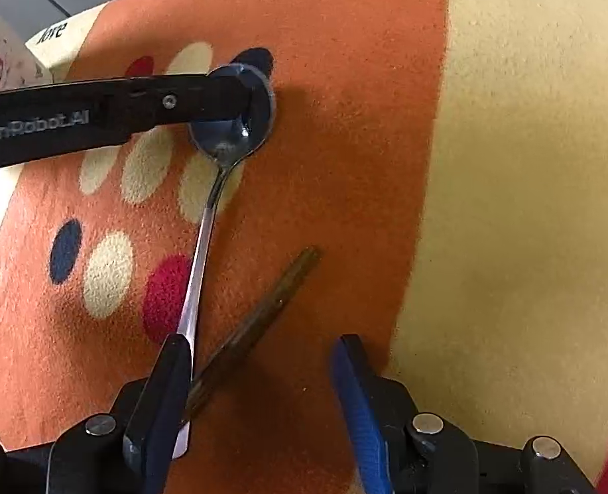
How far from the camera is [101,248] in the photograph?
0.177 meters

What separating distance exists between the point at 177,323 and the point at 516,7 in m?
0.199

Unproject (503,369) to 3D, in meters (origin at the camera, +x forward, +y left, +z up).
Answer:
(0.109, -0.061, -0.036)

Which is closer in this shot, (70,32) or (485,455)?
(485,455)

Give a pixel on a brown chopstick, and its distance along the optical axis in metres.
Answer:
(258, 322), 0.139 metres

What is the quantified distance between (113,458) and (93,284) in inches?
4.86

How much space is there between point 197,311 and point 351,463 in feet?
0.257

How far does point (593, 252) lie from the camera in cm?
10.8

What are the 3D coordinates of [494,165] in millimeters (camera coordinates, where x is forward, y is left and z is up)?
(128, -66, 27)

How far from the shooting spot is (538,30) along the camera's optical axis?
13.5 centimetres

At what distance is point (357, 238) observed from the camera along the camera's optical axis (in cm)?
13.7

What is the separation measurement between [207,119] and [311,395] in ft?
0.348

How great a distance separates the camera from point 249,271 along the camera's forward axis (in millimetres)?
147

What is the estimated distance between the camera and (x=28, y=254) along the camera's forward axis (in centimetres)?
19.9

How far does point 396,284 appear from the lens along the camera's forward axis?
0.128 metres

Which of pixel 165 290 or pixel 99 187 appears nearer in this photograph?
pixel 165 290

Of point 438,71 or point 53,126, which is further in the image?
point 438,71

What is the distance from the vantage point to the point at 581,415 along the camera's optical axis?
0.095m

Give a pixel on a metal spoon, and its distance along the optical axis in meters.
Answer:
(209, 211), 0.160 meters
